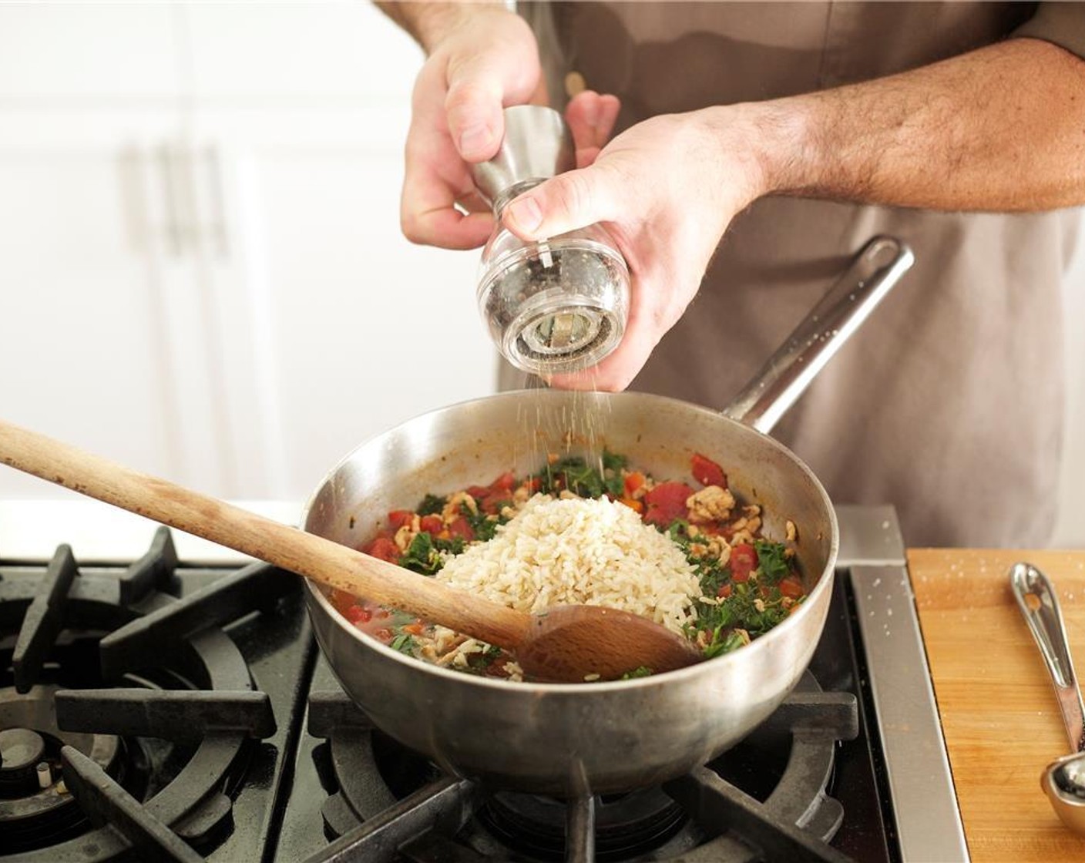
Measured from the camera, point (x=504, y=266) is 84.9 cm away.
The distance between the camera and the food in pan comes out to 86.5 cm.
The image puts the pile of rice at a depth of 86.6 cm.
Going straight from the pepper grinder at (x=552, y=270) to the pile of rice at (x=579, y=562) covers 13.5 cm.
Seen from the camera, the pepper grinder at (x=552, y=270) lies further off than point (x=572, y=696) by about 12.0 cm.
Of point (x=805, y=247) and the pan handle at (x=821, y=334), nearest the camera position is the pan handle at (x=821, y=334).
